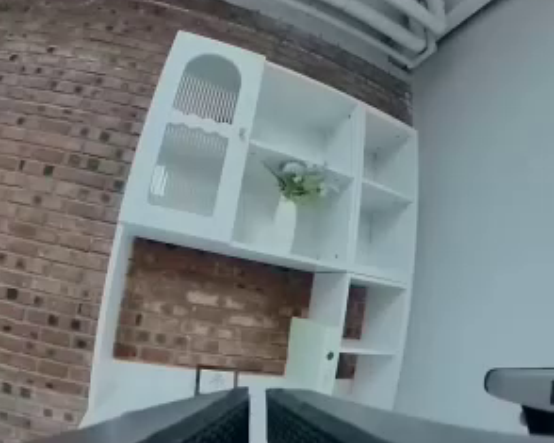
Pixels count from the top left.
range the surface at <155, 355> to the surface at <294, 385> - 52.2 cm
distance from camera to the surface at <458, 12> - 128.2 cm
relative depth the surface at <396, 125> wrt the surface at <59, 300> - 32.2 cm
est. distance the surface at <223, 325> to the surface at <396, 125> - 108.0 cm
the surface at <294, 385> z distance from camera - 91.4 cm
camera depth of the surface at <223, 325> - 103.3 cm
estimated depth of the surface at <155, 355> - 91.9 cm
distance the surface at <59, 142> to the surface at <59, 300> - 60.1 cm
